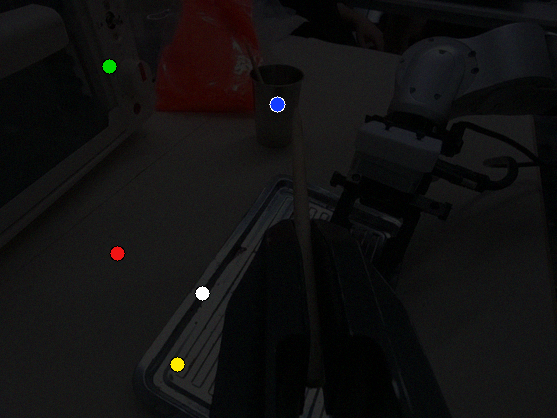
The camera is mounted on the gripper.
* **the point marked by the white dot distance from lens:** 27.6 centimeters
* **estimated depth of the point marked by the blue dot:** 40.0 centimeters
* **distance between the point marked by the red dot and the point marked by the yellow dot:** 12.3 centimeters
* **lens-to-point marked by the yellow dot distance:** 23.3 centimeters
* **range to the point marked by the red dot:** 30.5 centimeters
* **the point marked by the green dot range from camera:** 36.1 centimeters
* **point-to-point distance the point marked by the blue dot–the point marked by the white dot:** 23.5 centimeters
